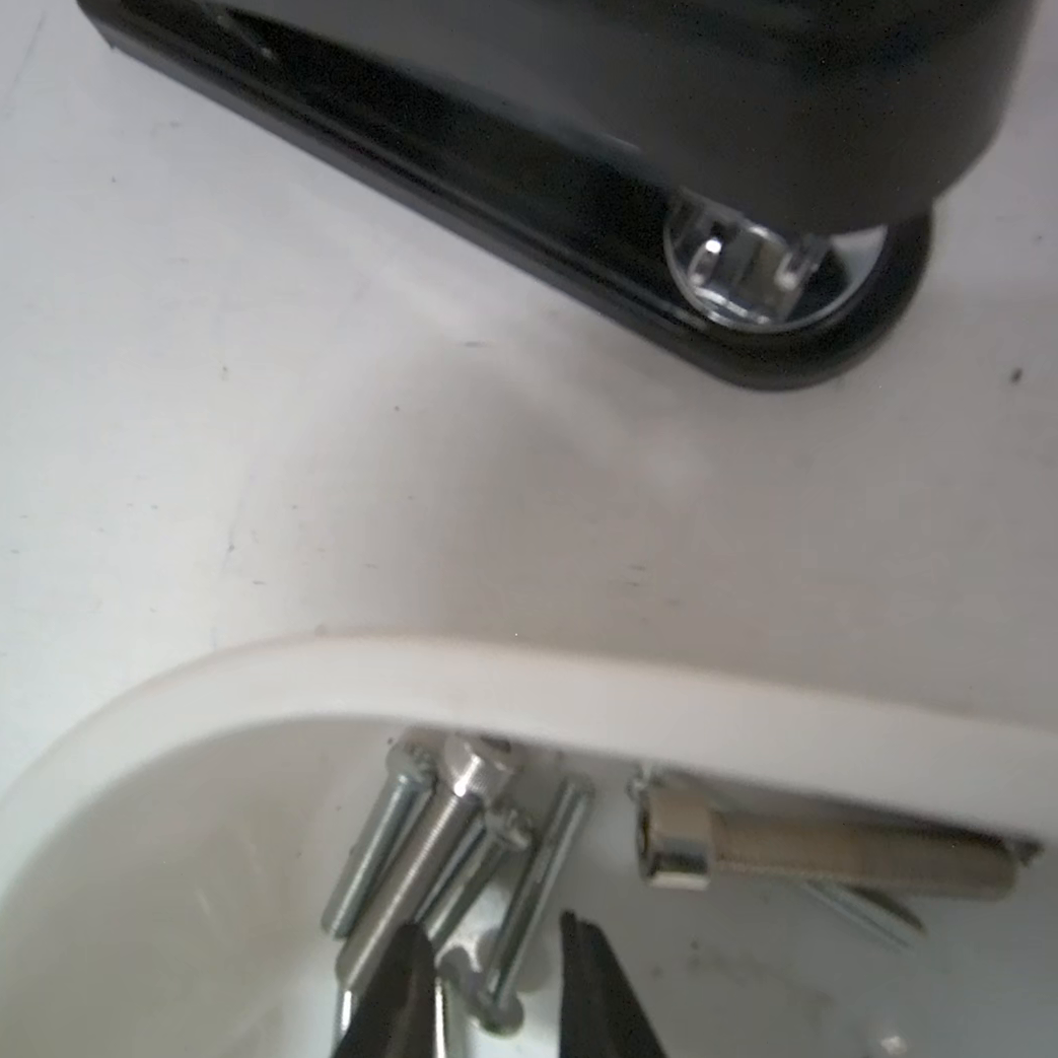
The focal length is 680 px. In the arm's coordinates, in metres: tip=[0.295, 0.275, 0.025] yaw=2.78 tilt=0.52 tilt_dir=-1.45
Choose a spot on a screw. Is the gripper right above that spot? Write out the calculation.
Screw: at (412, 768)
Going straight down, the gripper lands at: (503, 915)
Offset right in the picture: about -0.014 m
Offset up in the picture: about 0.021 m
Picture right, in the arm's axes = (cos(yaw), sin(yaw)) = (cos(2.78), sin(2.78)) = (-0.935, 0.354)
Picture up, in the arm's axes = (-sin(yaw), cos(yaw)) = (-0.354, -0.935)
Move = offset right * picture right + offset up * picture up = -0.014 * (-0.935, 0.354) + 0.021 * (-0.354, -0.935) = (0.006, -0.025) m
New position = tip + move = (0.295, 0.275) + (0.006, -0.025) = (0.301, 0.250) m
Distance to move = sqrt(0.006^2 + (-0.025)^2) = 0.026 m
Lined up (within 0.02 m)? 0.026 >= 0.02, so no
